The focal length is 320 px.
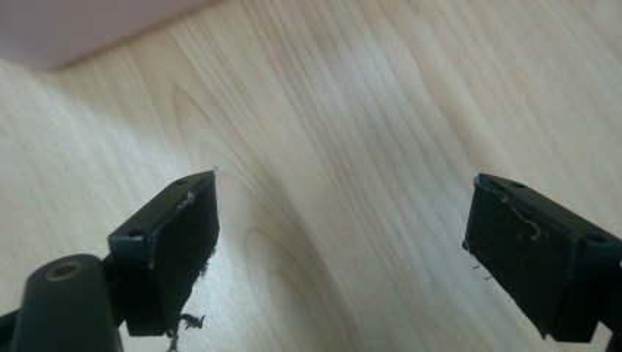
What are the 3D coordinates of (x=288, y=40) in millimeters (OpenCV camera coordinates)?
(-11, -68, 158)

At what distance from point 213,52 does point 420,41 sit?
4.13 inches

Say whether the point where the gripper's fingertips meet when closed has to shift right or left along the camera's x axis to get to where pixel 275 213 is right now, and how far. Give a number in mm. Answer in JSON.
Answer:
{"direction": "left", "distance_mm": 25}

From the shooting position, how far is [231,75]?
15.4 centimetres

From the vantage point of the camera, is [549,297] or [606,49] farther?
[606,49]

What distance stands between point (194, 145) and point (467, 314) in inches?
5.90

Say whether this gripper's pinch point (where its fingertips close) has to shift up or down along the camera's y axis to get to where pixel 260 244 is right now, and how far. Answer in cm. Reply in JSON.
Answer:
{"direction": "down", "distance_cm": 2.2}

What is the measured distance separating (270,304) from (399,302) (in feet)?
0.193

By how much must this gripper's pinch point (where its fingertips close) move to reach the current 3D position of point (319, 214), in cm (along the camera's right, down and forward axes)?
(-0.5, 0.9, 3.6)

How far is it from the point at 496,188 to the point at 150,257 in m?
0.086

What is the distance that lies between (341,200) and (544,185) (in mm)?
105

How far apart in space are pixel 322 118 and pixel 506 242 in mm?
97

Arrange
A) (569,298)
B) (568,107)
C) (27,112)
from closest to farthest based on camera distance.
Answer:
1. (569,298)
2. (27,112)
3. (568,107)

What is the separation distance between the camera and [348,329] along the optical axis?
142 mm

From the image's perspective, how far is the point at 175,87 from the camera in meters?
0.151

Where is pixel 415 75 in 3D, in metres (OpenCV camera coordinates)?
(0.054, -0.052, 0.161)

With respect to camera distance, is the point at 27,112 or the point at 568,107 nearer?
the point at 27,112

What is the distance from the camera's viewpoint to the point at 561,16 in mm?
173

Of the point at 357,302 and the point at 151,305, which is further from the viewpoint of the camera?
the point at 357,302

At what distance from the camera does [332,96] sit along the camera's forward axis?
0.156 m

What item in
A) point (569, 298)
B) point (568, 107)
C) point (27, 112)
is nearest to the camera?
point (569, 298)

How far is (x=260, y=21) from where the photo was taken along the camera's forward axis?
15.9cm

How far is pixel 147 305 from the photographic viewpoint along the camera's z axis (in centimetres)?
6.7

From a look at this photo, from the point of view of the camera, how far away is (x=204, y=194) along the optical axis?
0.297 ft

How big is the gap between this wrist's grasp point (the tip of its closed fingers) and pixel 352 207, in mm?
40

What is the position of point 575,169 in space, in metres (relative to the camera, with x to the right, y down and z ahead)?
(0.137, -0.004, 0.162)

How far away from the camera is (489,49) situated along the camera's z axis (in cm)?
16.7
